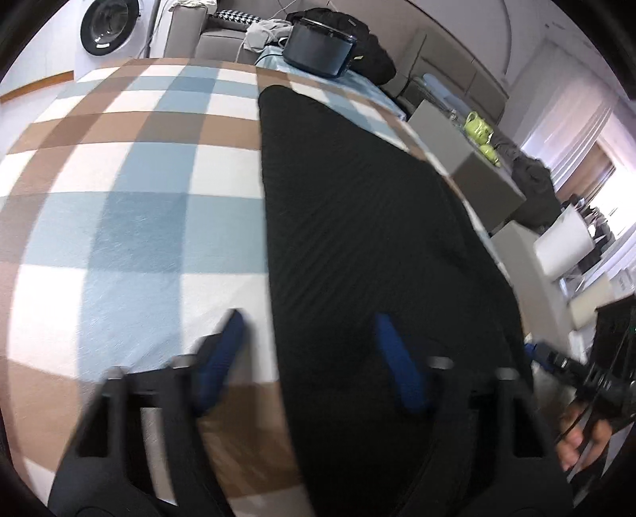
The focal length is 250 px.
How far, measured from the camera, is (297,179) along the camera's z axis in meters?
0.20

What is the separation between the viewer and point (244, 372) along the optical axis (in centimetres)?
11.9

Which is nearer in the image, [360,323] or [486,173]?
[360,323]

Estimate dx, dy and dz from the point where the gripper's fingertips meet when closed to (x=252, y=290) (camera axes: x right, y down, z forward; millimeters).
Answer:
(-35, -11, 16)

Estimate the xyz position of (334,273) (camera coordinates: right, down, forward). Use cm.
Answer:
(1.7, 1.5, 16.7)

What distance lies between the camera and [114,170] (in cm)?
14.7

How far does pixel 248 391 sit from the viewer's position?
113mm

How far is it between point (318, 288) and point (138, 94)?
0.34 m

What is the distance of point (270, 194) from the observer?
183mm

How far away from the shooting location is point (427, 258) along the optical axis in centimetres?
21.7

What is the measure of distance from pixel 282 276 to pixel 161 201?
0.11 m

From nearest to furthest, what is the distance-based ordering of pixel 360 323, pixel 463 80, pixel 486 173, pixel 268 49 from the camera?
pixel 360 323 < pixel 486 173 < pixel 268 49 < pixel 463 80

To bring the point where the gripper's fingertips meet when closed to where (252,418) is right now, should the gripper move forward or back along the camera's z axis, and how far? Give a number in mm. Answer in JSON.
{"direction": "back", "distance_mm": 25}

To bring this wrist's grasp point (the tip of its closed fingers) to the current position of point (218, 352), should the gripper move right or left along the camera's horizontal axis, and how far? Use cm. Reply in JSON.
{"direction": "left", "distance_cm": 3.3}

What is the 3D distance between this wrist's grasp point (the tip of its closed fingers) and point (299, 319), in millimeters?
17

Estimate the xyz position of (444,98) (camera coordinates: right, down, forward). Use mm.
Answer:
(1290, -1482, 1740)

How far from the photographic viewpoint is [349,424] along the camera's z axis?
4.63 inches

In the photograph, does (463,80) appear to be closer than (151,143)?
No

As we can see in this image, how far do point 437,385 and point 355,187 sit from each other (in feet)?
0.64

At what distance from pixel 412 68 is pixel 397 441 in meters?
2.87

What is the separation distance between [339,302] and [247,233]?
0.258ft

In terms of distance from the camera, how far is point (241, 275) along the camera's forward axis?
0.488 ft

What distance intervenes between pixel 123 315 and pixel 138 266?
32 mm

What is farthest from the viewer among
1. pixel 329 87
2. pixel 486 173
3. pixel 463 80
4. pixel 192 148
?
pixel 463 80

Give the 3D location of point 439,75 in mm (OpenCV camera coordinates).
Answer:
(1444, -1972, 1902)

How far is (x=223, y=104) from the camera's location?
25.4 centimetres

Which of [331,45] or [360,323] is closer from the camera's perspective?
[360,323]
